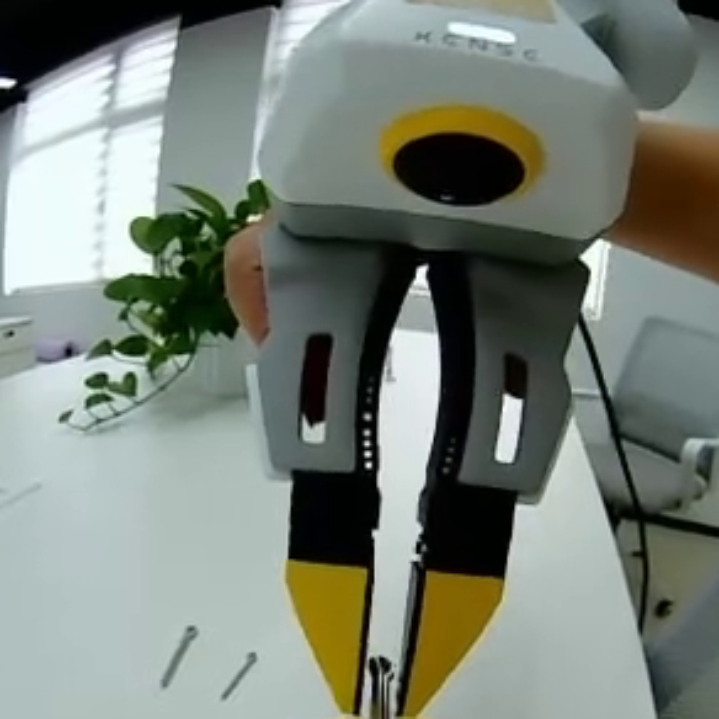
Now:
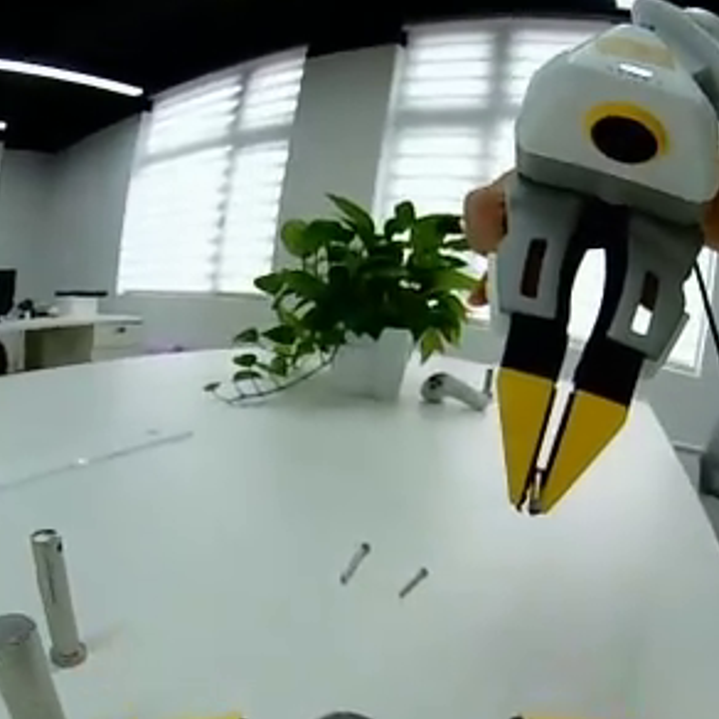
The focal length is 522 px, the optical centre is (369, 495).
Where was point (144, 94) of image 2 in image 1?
[17, 85]
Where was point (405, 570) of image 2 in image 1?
[232, 658]
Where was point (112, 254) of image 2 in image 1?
out of view
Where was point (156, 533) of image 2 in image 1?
out of view
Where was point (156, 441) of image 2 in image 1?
[3, 502]
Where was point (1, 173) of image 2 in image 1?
out of view
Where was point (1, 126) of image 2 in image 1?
out of view
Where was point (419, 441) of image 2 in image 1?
hidden
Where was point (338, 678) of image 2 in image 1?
out of view
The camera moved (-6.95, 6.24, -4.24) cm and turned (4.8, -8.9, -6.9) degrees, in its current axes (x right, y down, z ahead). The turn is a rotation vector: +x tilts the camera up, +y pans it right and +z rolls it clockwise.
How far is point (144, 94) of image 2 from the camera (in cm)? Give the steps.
Match in image 1: (17, 85)
Lens distortion: too large to triangulate
Depth by eye: about 307.5 cm
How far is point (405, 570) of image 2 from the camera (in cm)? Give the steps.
Match in image 1: (232, 658)
Lens distortion: too large to triangulate
Depth by eye: about 33.5 cm
